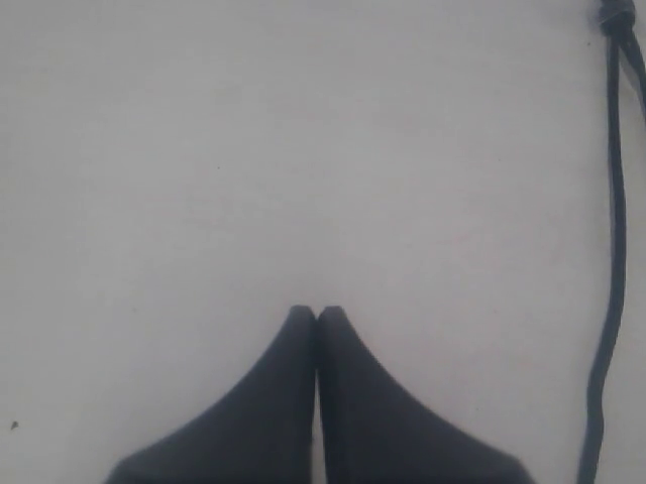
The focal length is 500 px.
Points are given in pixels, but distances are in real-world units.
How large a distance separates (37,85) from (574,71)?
0.401 metres

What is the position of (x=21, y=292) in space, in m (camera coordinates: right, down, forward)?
(-0.148, 0.036, 0.247)

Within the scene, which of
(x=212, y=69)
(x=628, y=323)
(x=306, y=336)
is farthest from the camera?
(x=212, y=69)

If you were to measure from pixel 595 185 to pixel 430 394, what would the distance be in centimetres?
20.2

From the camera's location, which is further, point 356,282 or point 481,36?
point 481,36

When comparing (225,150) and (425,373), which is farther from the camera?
(225,150)

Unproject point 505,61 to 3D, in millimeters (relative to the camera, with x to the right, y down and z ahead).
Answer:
(149, -129, 405)

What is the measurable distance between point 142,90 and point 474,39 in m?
0.266

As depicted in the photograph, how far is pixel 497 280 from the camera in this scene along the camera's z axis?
0.299m

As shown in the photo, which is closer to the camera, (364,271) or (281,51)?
(364,271)

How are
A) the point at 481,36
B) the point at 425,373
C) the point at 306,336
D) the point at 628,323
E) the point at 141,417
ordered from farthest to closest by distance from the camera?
the point at 481,36 > the point at 628,323 > the point at 425,373 > the point at 141,417 > the point at 306,336

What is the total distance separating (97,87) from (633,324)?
14.20 inches

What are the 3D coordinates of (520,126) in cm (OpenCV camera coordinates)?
(14.7, -6.9, 36.9)

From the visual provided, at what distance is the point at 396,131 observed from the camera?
0.345 m

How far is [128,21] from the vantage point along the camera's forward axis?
1.157 feet

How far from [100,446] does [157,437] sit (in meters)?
0.024

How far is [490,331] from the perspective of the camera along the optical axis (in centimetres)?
28.2

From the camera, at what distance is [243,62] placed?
0.352 meters

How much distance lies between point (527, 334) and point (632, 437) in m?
0.072

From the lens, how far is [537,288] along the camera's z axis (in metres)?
0.301

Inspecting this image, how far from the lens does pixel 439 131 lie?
0.352m

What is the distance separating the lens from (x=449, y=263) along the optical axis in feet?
0.979

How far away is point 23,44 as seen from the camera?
12.84 inches
